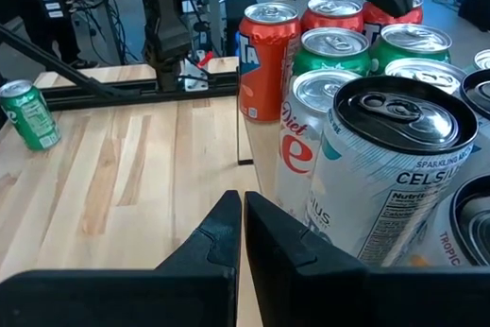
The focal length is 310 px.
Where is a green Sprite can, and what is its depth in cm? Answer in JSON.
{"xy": [334, 48], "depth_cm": 24.8}
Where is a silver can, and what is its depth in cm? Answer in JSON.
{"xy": [307, 104], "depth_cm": 19.3}
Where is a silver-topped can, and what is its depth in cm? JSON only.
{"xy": [399, 129], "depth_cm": 12.0}
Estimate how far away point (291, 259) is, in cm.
6.2
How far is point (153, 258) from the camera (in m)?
0.41
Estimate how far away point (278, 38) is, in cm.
30.1
